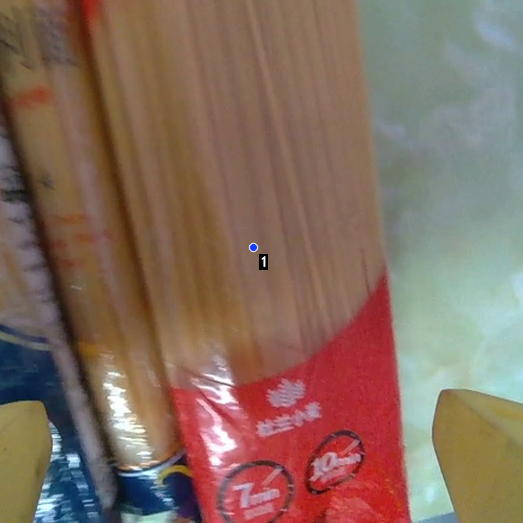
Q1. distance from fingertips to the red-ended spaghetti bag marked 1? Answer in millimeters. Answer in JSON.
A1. {"value_mm": 44}

